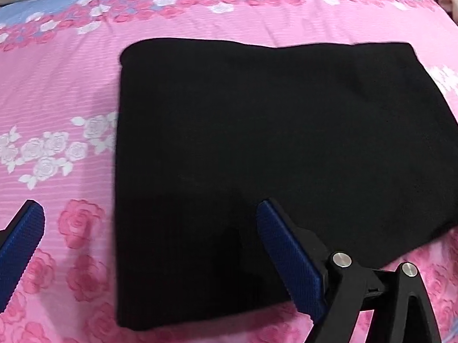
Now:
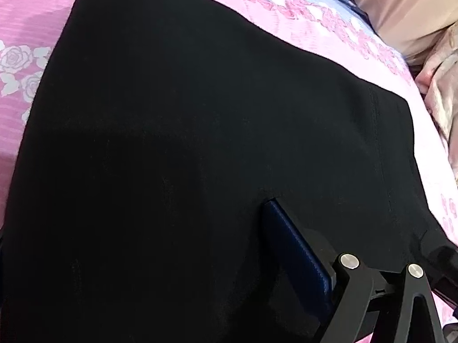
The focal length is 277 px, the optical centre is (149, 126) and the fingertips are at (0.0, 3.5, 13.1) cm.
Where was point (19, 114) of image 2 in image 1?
[111, 163]
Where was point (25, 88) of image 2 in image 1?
[110, 145]
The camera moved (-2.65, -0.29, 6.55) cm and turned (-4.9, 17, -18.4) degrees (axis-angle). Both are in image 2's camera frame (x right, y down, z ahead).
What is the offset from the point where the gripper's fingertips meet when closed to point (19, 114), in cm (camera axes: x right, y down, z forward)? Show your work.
Match in image 1: (111, 163)
Lens distortion: too large to triangulate
Depth by eye ~ 14.5 cm
Right of the camera ~ -7.4 cm
Down from the camera ~ -0.6 cm
Offset = (right, down, depth) - fingertips = (-7.4, -0.6, 14.5) - (0.0, 3.5, 13.1) = (-7.4, -4.1, 1.4) cm
Between the fingers? no
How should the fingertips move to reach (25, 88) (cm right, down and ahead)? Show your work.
Match in image 1: (110, 145)
Lens distortion: too large to triangulate
Depth by eye ~ 15.7 cm
Right of the camera ~ -7.6 cm
Down from the camera ~ -2.3 cm
Offset = (right, down, depth) - fingertips = (-7.6, -2.3, 15.7) - (0.0, 3.5, 13.1) = (-7.6, -5.8, 2.6) cm
Between the fingers? no
